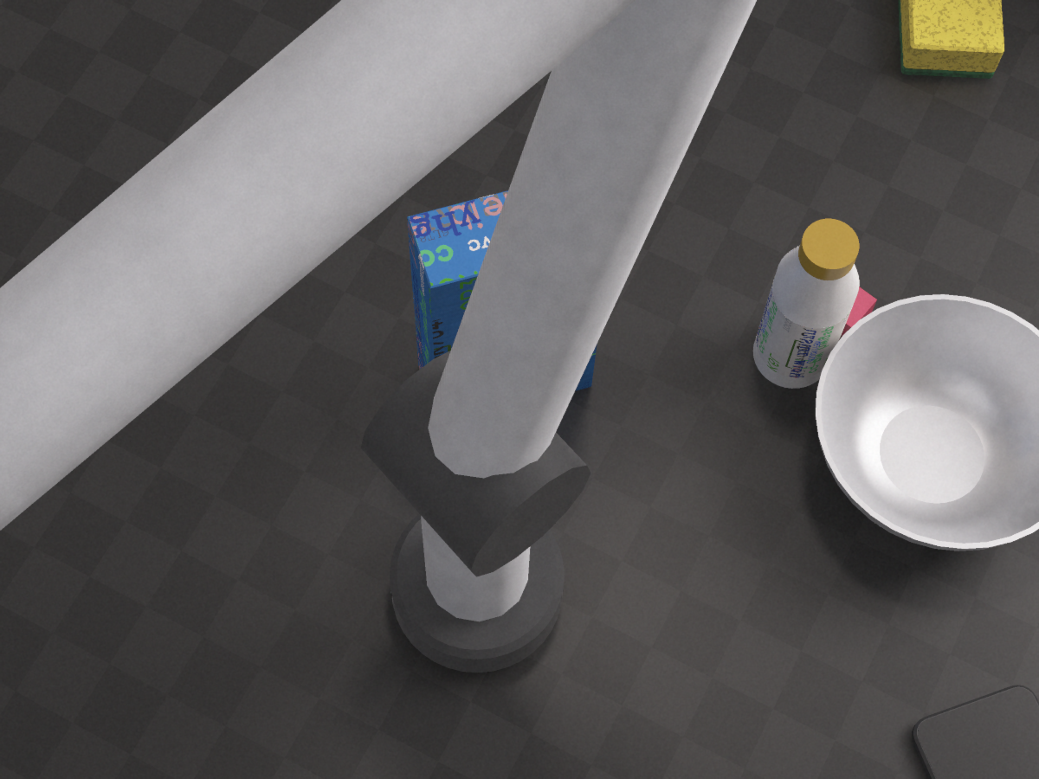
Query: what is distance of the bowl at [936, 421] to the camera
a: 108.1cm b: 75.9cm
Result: a
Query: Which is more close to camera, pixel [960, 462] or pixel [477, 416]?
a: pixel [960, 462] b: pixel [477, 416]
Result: b
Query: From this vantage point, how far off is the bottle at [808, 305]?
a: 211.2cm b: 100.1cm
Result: b
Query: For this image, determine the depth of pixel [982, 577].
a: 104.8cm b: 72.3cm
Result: a
